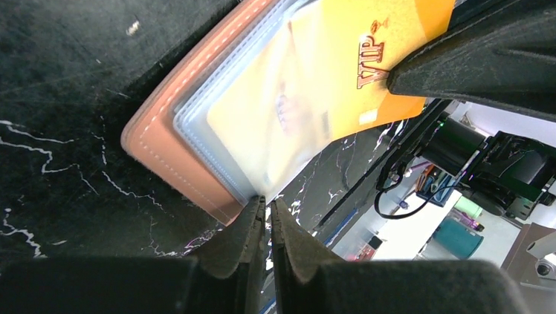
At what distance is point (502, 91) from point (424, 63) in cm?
3.6

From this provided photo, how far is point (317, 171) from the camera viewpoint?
20.5 centimetres

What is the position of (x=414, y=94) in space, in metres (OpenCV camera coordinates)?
(0.055, -0.025, 0.131)

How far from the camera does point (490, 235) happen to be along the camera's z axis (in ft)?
8.074

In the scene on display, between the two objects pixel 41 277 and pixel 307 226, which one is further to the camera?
pixel 307 226

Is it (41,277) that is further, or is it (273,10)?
(273,10)

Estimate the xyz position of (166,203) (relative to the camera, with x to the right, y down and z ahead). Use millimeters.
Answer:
(-38, 16, 109)

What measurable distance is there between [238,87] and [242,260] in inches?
1.85

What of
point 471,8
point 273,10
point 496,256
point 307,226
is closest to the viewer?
point 273,10

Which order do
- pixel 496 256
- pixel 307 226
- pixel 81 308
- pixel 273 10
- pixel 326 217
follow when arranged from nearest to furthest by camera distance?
pixel 81 308 < pixel 273 10 < pixel 307 226 < pixel 326 217 < pixel 496 256

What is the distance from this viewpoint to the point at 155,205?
0.106 m

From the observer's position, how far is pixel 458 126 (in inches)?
16.13

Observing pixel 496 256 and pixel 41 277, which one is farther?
pixel 496 256

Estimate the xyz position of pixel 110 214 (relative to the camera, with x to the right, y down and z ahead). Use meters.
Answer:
(-0.049, 0.017, 0.093)

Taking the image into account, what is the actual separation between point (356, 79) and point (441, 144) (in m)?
0.332

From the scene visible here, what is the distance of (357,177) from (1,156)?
10.83 inches

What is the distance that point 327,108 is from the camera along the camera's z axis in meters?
0.134

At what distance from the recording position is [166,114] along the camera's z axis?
0.081 meters

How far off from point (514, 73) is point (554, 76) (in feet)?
0.046

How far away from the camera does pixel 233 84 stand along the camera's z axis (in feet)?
0.291

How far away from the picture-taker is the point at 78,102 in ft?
0.219

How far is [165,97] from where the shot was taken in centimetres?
7.8

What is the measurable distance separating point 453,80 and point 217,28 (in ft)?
0.303
